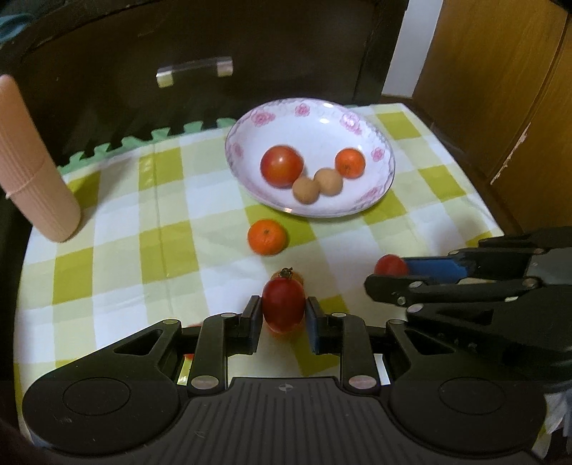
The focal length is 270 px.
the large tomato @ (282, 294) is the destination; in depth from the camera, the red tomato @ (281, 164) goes closer
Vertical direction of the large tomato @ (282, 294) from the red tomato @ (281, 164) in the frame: down
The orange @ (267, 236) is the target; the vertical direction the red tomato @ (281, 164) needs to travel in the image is down.
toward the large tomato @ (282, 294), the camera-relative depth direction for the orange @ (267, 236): closer
